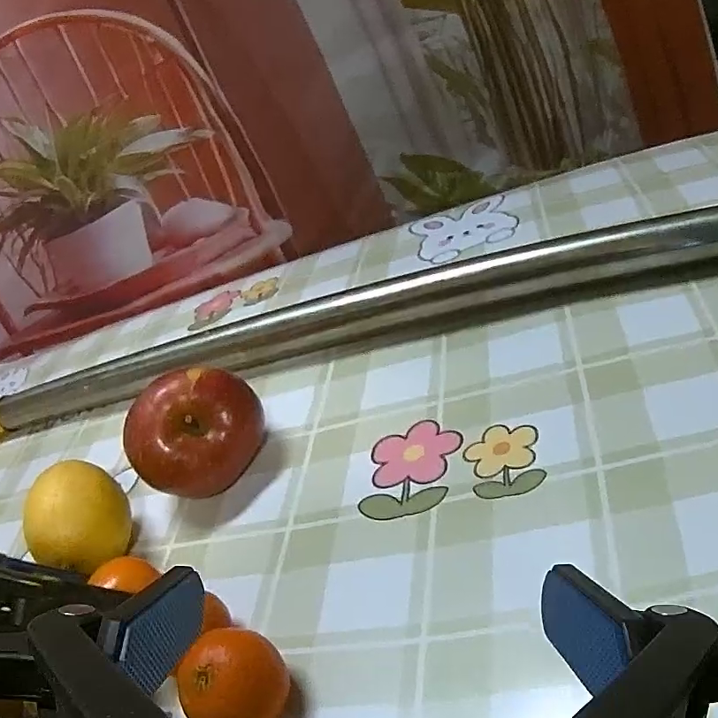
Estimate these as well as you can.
> Which half, bottom or top, does the yellow fruit at (75, 506) occupy after the frame is given a three-quarter turn anticlockwise?
top
> A point one quarter of the way from the yellow fruit at (75, 506) toward the red apple at (193, 430) lies on which side of the yellow fruit at (75, 506), right or left?
right
